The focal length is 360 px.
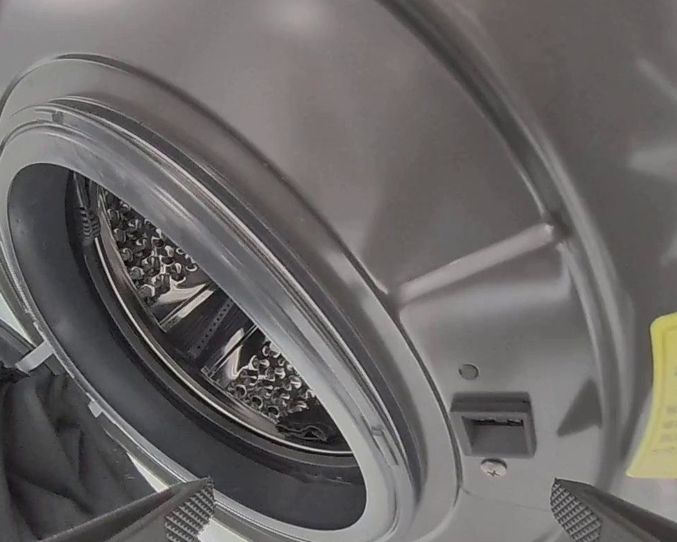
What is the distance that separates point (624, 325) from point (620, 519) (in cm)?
4.7

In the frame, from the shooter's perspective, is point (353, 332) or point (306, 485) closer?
point (353, 332)

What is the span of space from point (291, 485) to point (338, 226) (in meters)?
0.282

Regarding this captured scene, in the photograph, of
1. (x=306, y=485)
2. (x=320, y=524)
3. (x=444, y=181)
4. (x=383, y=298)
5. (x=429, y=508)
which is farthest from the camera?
(x=306, y=485)

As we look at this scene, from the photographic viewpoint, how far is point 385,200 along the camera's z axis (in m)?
0.071

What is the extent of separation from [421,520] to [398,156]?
156 millimetres

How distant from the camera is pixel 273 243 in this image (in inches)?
3.57

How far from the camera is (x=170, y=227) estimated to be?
0.326 ft

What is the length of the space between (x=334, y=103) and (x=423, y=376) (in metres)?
0.070

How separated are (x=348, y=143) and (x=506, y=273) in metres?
0.039

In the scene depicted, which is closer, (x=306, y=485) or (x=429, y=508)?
(x=429, y=508)

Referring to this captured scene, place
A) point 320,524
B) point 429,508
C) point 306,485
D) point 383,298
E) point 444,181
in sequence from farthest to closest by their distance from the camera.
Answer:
point 306,485 > point 320,524 > point 429,508 > point 383,298 > point 444,181

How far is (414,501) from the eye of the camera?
12.7cm

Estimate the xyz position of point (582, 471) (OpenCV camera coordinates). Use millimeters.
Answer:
(65, 53, 76)

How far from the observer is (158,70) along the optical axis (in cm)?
8.1

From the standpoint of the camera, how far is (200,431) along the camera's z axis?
1.087ft

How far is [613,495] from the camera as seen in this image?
0.071 metres

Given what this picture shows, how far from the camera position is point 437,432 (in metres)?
0.103

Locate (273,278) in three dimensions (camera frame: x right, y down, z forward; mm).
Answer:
(-17, 2, 94)

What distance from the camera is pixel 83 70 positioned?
9.4 centimetres

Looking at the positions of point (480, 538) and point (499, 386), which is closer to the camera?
point (499, 386)

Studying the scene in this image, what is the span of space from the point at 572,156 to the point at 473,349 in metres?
0.049

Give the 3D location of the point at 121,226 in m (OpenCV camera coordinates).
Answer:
(-0.204, -0.044, 0.319)
